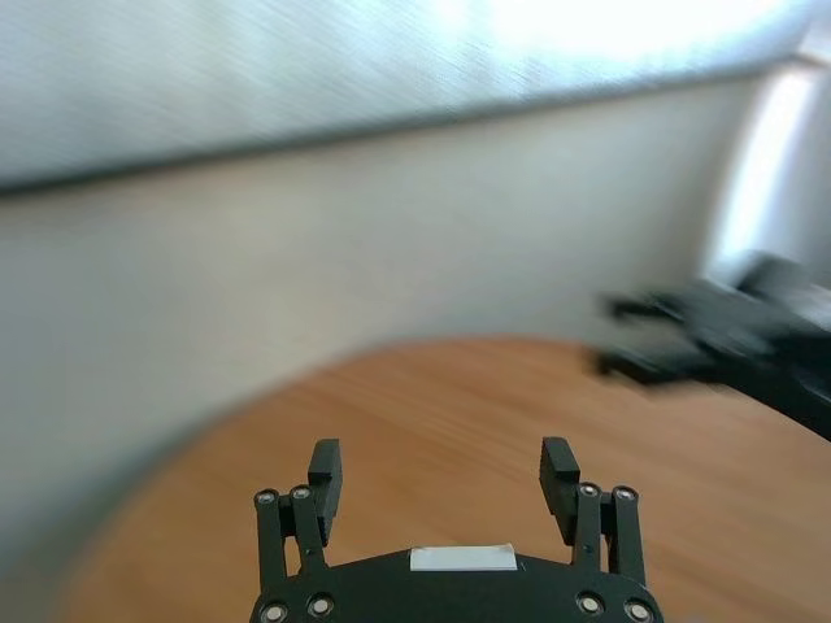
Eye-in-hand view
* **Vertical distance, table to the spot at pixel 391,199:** 16 centimetres
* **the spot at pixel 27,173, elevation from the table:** 25 centimetres
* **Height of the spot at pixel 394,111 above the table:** 25 centimetres
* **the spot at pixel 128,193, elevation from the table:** 22 centimetres
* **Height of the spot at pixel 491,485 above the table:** 0 centimetres
